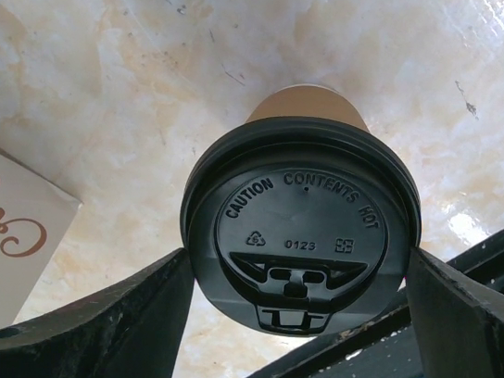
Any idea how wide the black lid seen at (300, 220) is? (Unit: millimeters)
approx. 81 millimeters
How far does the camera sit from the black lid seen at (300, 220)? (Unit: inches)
approx. 5.2 inches
